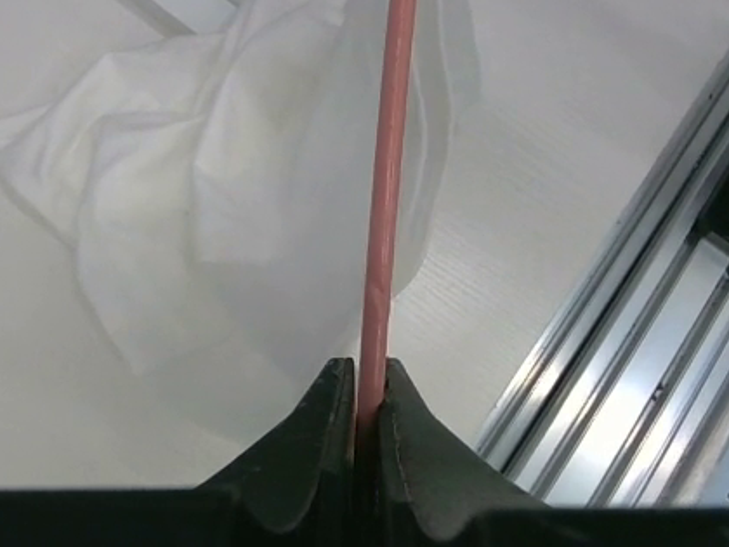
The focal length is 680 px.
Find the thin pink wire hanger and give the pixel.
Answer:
(394, 132)

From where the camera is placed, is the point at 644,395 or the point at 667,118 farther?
the point at 667,118

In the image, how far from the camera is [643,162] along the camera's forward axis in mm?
420

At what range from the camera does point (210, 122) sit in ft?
1.169

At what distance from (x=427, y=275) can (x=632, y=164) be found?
0.494 feet

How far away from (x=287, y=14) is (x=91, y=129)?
12.4 centimetres

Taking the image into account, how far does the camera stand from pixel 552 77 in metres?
0.429

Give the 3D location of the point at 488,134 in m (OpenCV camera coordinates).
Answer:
(0.075, -0.084, 0.413)

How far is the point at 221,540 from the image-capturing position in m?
0.032

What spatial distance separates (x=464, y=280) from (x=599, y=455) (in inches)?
4.76

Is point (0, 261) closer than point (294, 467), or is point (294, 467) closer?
point (294, 467)

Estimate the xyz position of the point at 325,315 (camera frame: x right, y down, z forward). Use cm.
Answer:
(-2.1, 2.2, 35.6)

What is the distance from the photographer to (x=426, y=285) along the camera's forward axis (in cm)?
38.2

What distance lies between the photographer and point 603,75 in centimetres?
43.4

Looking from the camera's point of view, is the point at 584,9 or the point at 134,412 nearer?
the point at 134,412

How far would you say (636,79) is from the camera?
1.431 feet

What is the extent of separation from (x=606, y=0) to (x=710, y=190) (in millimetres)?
142

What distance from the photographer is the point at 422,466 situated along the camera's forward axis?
0.287 feet
